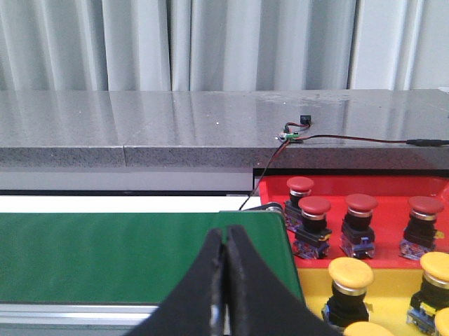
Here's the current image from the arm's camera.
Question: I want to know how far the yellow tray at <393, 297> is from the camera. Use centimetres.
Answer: ~37.3 cm

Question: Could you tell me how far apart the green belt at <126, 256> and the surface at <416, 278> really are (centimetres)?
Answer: ~30.5 cm

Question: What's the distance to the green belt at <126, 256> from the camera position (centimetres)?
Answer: ~33.9 cm

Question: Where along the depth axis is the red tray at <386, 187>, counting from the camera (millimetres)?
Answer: ~596 mm

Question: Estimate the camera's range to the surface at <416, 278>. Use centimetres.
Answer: ~37.1 cm

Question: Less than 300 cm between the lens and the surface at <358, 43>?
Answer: yes

